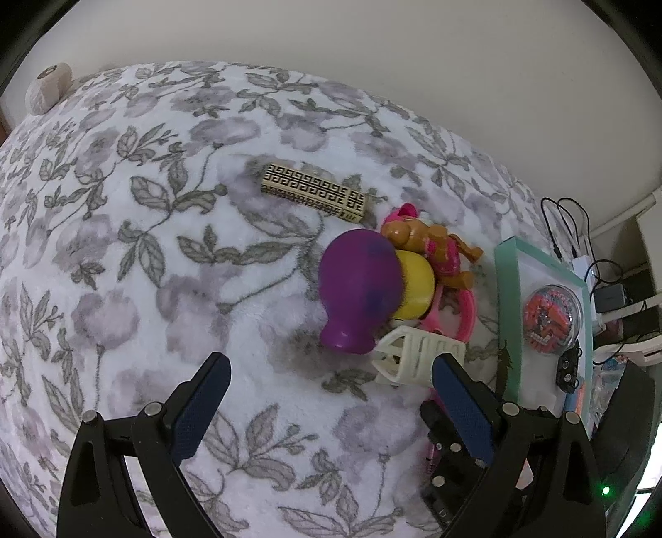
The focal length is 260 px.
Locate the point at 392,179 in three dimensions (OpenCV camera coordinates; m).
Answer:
(0.057, -0.082, 0.220)

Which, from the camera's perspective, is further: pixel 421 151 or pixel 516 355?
pixel 421 151

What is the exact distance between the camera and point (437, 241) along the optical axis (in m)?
0.147

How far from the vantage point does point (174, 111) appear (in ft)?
0.650

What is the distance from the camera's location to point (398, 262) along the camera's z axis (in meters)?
0.138

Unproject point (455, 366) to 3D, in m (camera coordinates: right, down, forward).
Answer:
(0.052, 0.040, 0.092)

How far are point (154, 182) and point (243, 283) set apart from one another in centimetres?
12.1

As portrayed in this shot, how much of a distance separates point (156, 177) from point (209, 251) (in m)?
0.092

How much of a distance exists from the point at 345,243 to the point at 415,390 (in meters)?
0.118

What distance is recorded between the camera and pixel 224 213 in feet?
0.569

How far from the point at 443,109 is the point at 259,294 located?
0.354 metres

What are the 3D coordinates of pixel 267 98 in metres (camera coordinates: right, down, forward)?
(-0.068, -0.189, 0.230)

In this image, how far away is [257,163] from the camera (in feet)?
0.636

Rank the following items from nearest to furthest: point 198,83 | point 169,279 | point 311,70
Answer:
point 169,279 < point 198,83 < point 311,70

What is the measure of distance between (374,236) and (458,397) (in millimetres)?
91

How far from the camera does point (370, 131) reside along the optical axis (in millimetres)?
244

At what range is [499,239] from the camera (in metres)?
0.238

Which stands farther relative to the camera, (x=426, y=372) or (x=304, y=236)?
(x=304, y=236)

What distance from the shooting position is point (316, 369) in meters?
0.153

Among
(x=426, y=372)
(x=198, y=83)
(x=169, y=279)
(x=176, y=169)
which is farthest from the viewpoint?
(x=198, y=83)

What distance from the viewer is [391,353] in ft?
0.487

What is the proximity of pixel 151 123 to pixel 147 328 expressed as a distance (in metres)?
0.213

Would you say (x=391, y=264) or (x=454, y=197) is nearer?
(x=391, y=264)
